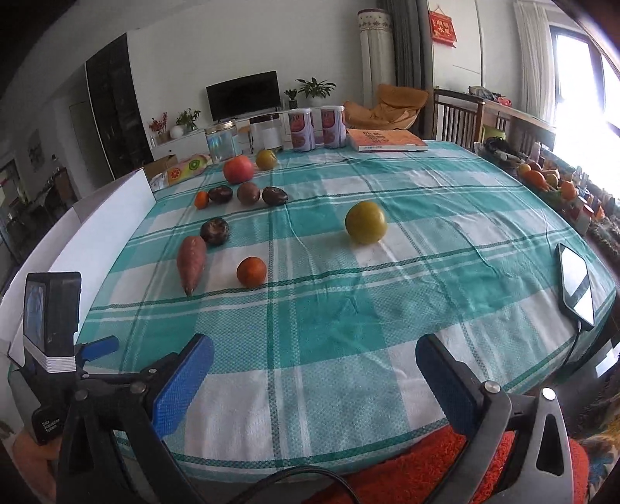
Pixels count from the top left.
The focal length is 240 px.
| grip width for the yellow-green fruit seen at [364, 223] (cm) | 4.8 |
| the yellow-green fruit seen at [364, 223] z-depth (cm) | 26.3 |
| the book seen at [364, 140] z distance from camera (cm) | 55.6 |
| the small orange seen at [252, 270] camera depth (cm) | 23.7 |
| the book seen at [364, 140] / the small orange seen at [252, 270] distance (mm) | 502 |
